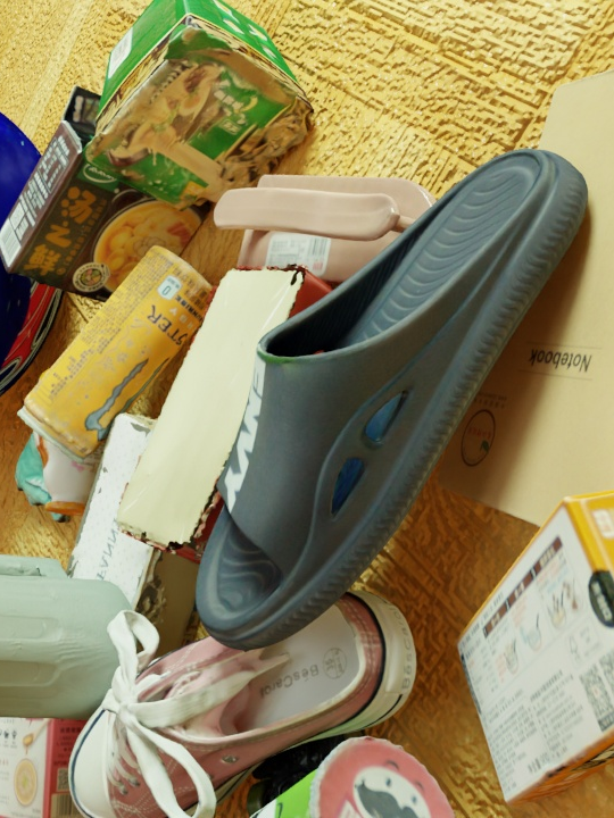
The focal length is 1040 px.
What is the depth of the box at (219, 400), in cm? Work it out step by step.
Opposite edges: (293, 265), (152, 547)
Physical size across the line of sight ≈ 17.3 cm
Size in pixels = √((293 - 152)² + (547 - 265)²) = 315 px
Depth = focal length · physical size / size in pixels = 1040 · 17.3 / 315 = 57.1 cm
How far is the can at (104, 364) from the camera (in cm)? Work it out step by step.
Opposite edges: (192, 267), (47, 435)
Physical size across the line of sight ≈ 14.7 cm
Size in pixels = √((192 - 47)² + (435 - 267)²) = 222 px
Depth = focal length · physical size / size in pixels = 1040 · 14.7 / 222 = 68.9 cm
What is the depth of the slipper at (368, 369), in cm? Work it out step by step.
Opposite edges: (514, 150), (216, 641)
Physical size across the line of sight ≈ 26.0 cm
Size in pixels = √((514 - 216)² + (641 - 150)²) = 574 px
Depth = focal length · physical size / size in pixels = 1040 · 26.0 / 574 = 47.1 cm
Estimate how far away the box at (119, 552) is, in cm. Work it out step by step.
Opposite edges: (114, 422), (181, 646)
Physical size across the line of sight ≈ 14.9 cm
Size in pixels = √((181 - 114)² + (646 - 422)²) = 234 px
Depth = focal length · physical size / size in pixels = 1040 · 14.9 / 234 = 66.2 cm
